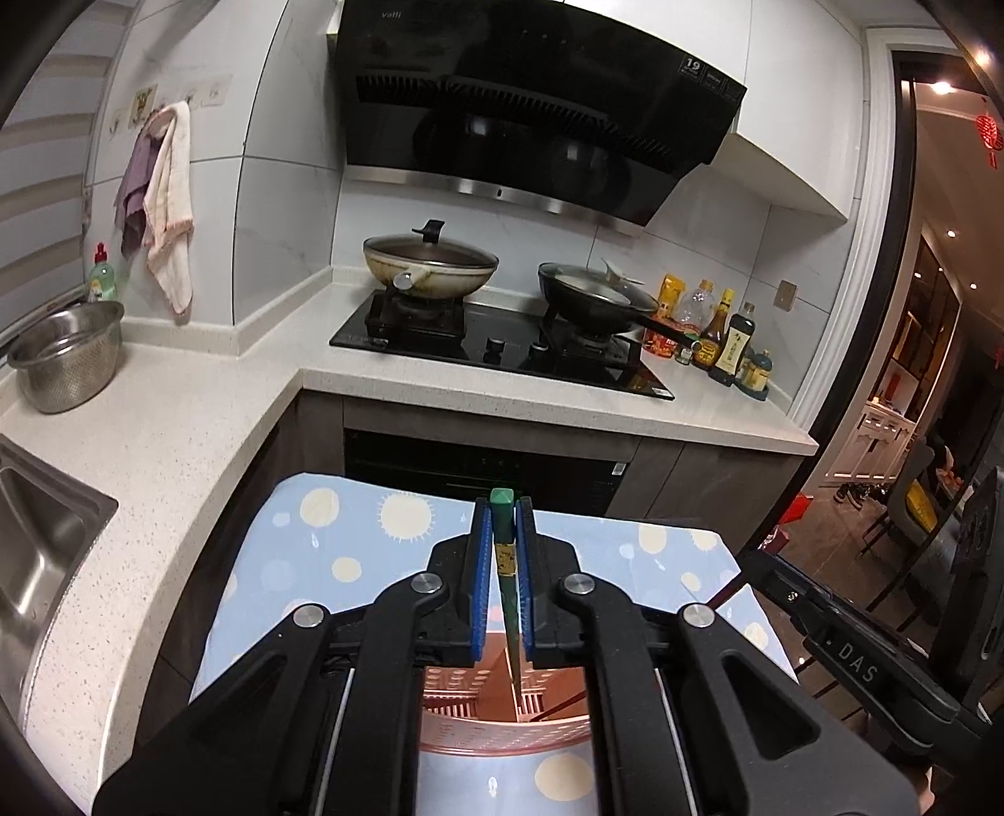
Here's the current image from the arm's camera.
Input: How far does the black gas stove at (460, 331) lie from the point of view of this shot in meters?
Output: Looking through the camera, the black gas stove at (460, 331) is about 0.864 m away.
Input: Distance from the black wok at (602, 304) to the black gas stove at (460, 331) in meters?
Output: The 3D distance between the black gas stove at (460, 331) and the black wok at (602, 304) comes to 0.326 m.
